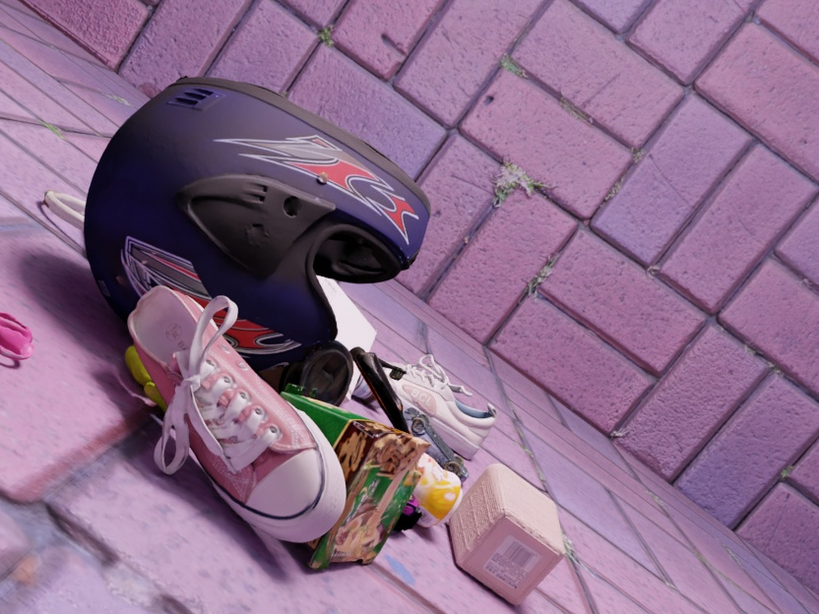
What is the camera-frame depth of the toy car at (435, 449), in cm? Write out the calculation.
Edges: (405, 408), (466, 480)
True size across the view: about 12.2 cm
Size in the image = sqrt((466 - 405)^2 + (480 - 408)^2) = 94 px
Focal length: about 900 px
Depth = focal length * true size / size in the image = 900 * 12.2 / 94 = 116.8 cm
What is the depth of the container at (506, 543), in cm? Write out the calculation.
Edges: (464, 493), (558, 564)
True size across the view: about 11.9 cm
Size in the image = sqrt((558 - 464)^2 + (564 - 493)^2) = 118 px
Depth = focal length * true size / size in the image = 900 * 11.9 / 118 = 90.8 cm
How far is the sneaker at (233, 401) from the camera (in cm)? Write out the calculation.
Edges: (144, 293), (310, 541)
True size across the view: about 21.8 cm
Size in the image = sqrt((310 - 144)^2 + (541 - 293)^2) = 298 px
Depth = focal length * true size / size in the image = 900 * 21.8 / 298 = 65.8 cm
